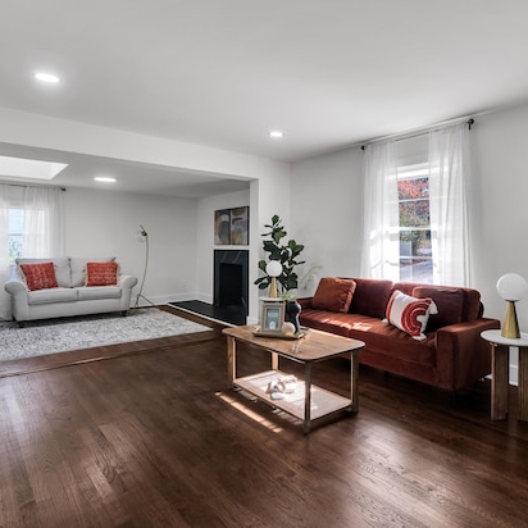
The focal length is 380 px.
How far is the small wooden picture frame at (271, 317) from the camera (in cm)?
303.1
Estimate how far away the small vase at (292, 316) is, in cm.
310.0
